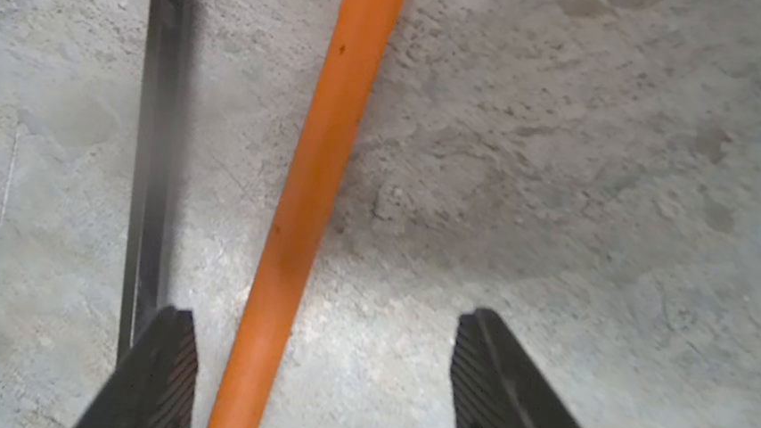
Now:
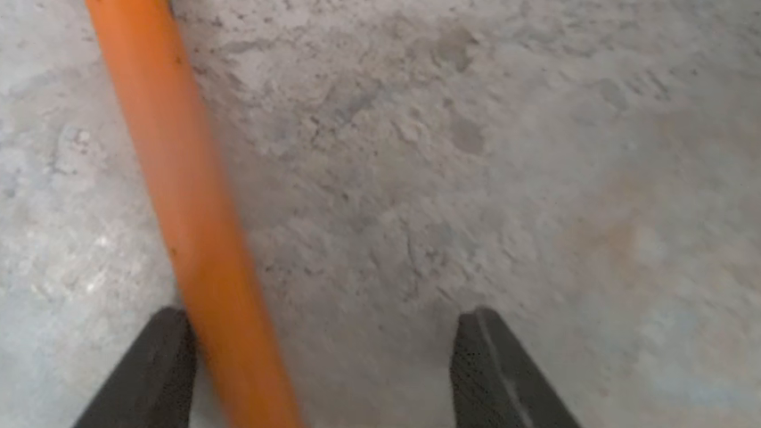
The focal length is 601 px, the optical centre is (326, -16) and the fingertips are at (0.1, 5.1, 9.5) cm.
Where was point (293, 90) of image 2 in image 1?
[568, 168]
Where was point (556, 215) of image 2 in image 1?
out of view
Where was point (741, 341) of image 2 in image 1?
out of view
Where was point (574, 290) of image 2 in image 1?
out of view
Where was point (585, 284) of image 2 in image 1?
out of view
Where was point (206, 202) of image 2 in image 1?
[491, 251]
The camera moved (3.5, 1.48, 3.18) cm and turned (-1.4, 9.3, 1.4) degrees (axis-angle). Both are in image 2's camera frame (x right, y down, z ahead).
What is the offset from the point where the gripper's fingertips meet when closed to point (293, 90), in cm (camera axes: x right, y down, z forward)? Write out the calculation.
Same point in image 1: (568, 168)
Lens distortion: small
Corrected for the turn = (568, 168) rotated by (1.4, -9.3, -1.4) degrees = (463, 139)
Disparity in x = 463 - 293 = 170 px
Pixels from centre = 463 - 326 = 137 px
Depth = (focal length * move right - pixels from centre * move ahead) / disparity = (601 * 3.5 - 137 * 3.18) / 170 = (2103.5 - 435.66) / 170 = 1667.84 / 170 = 9.8 cm
Right of the camera = (x - centre x) * depth / focal length = (293 - 326) * 9.8 / 601 = -0.5 cm
Down from the camera = (y - centre y) * depth / focal length = (90 - (-16)) * 9.8 / 601 = 1.7 cm
From the fingertips = (right, down, depth) - fingertips = (-0.5, 1.7, 9.8) - (0.1, 5.1, 9.5) = (-0.6, -3.4, 0.3) cm
Is that point where the fingertips would close? no
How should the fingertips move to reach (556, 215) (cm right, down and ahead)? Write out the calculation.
Same point in image 1: out of view, so can't triangulate
Estimated depth: about 9.8 cm
Right of the camera: about 3.8 cm
Down from the camera: about 3.5 cm
From the fingertips = (right, down, depth) - fingertips = (3.8, 3.5, 9.8) - (0.1, 5.1, 9.5) = (3.7, -1.6, 0.3) cm
Is that point where the fingertips would close? maybe
